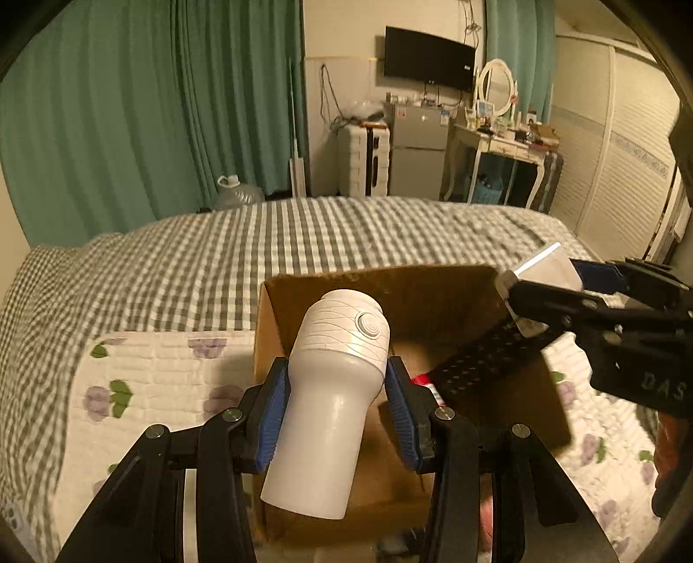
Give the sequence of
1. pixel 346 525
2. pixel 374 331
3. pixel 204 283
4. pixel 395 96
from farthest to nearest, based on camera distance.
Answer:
pixel 395 96 > pixel 204 283 > pixel 346 525 > pixel 374 331

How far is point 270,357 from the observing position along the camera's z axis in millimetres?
182

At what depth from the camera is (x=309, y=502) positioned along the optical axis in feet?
0.213

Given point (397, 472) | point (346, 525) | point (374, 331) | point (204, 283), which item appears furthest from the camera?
point (204, 283)

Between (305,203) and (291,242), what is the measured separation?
4.81 inches

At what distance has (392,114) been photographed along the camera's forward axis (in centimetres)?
144.1

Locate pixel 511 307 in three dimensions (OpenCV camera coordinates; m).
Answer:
(0.086, 0.012, 0.119)

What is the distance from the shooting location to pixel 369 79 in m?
1.536

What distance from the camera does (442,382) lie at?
22.9cm

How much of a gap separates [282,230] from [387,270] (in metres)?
0.225

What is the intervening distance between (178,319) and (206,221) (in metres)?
0.229

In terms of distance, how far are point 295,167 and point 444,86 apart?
1381 millimetres

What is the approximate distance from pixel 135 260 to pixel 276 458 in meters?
0.426

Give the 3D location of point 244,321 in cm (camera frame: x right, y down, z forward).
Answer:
(-11.4, 4.4, 28.3)

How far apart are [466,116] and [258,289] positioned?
204.3cm

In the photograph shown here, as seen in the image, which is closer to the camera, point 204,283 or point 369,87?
point 204,283

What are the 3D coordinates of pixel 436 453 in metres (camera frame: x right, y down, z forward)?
(0.026, 0.047, 0.060)

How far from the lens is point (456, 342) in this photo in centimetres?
28.7

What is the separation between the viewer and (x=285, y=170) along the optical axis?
1985mm

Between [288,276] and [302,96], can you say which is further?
[302,96]

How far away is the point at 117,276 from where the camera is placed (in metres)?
0.306

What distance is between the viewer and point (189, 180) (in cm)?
165.8
